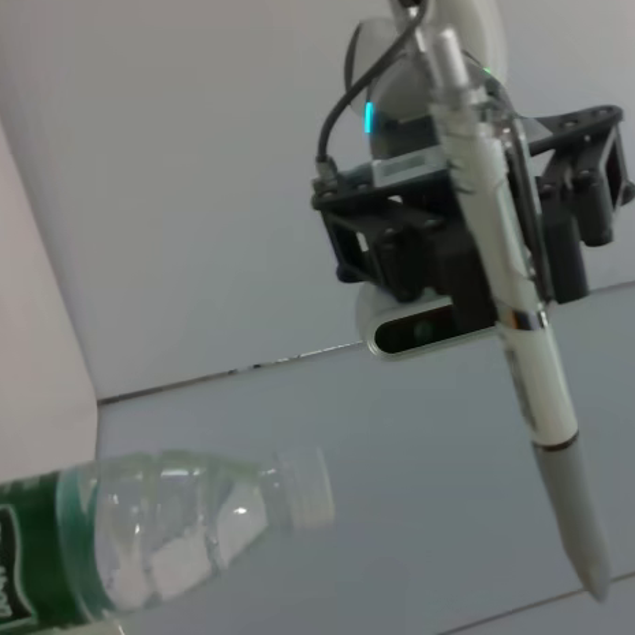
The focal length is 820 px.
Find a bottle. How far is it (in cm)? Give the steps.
Pixel: (101, 540)
Endpoints: (135, 455), (168, 599)
Apparent size = √((168 - 135)² + (599 - 455)²) = 148 px
Physical size ≈ 5.6 cm
Distance = focal length · physical size / apparent size = 820 · 5.6 / 148 = 31.0 cm
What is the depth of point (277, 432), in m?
0.819
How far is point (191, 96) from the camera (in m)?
0.785
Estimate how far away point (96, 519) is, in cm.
30.0
